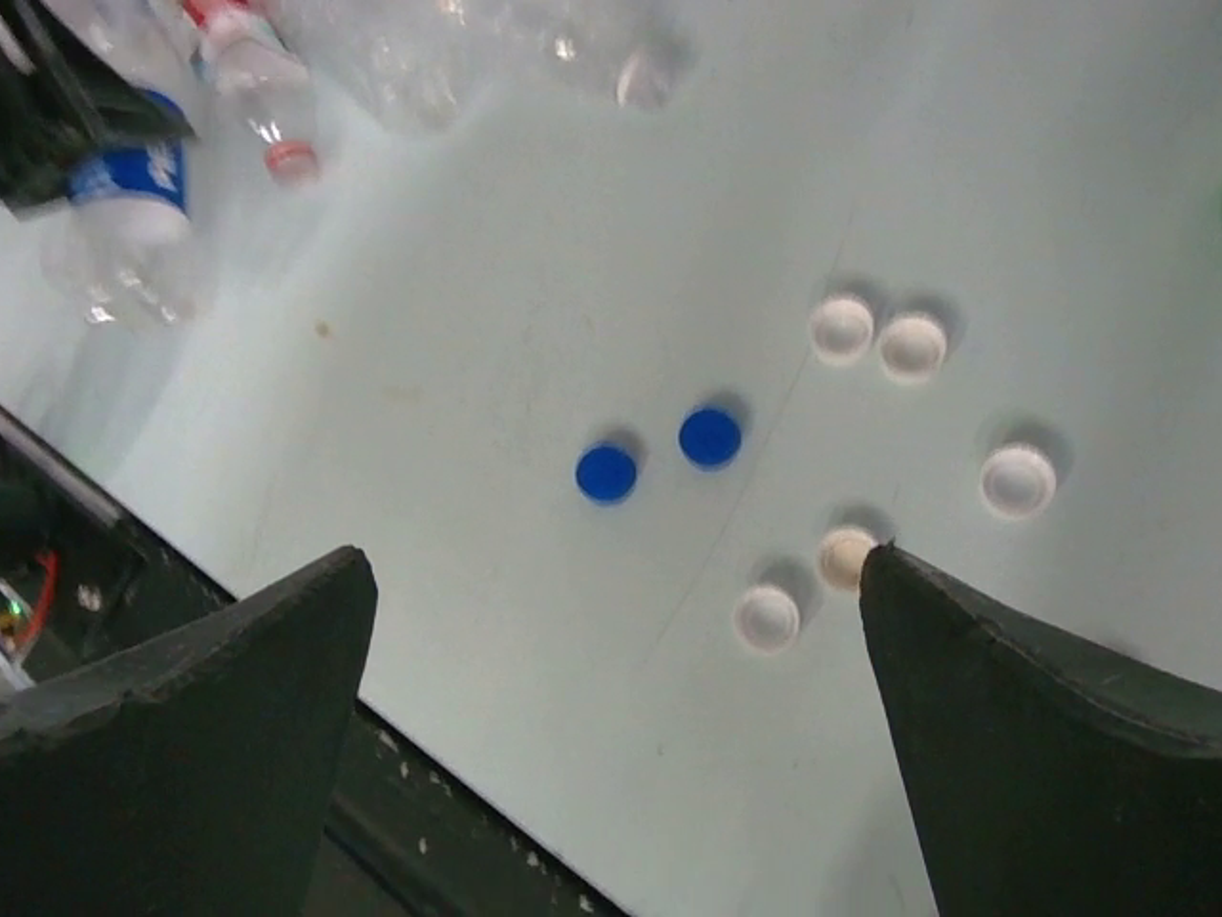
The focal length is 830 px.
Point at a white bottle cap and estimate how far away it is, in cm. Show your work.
Pixel: (1018, 469)
Endpoints: (1019, 444), (1019, 518)
Span in pixels = 518 − 444 = 74 px
Actual span ≈ 3.3 cm
Distance = focal length × actual span / span in pixels = 830 × 3.3 / 74 = 37.0 cm
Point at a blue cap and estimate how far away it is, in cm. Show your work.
Pixel: (709, 434)
Endpoints: (689, 416), (732, 459)
Span in pixels = √((732 − 689)² + (459 − 416)²) = 61 px
Actual span ≈ 3.1 cm
Distance = focal length × actual span / span in pixels = 830 × 3.1 / 61 = 42.2 cm
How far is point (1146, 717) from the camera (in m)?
0.071
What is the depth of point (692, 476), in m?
0.419
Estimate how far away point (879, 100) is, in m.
0.430
